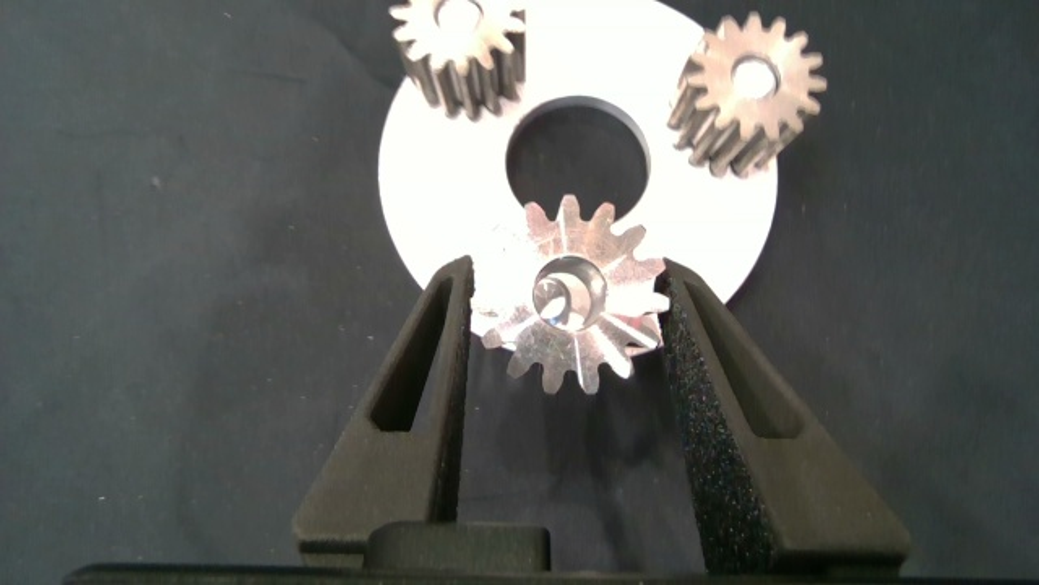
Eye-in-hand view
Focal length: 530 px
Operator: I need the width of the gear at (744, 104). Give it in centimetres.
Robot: 4.1
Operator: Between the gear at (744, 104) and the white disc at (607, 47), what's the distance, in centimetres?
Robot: 5.9
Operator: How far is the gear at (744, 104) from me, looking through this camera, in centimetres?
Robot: 16.4
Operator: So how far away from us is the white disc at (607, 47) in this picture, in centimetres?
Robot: 19.5
